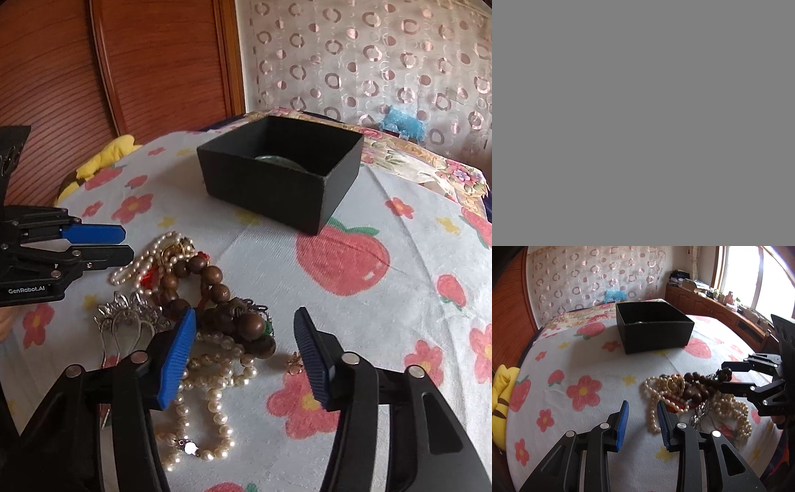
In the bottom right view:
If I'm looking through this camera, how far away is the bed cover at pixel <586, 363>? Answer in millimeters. 178
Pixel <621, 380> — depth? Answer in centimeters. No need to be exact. 16
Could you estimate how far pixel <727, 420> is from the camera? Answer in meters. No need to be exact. 0.13
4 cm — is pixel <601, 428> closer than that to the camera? Nope
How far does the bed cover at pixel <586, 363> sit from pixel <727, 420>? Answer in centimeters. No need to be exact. 24
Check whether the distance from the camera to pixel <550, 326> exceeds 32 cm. Yep
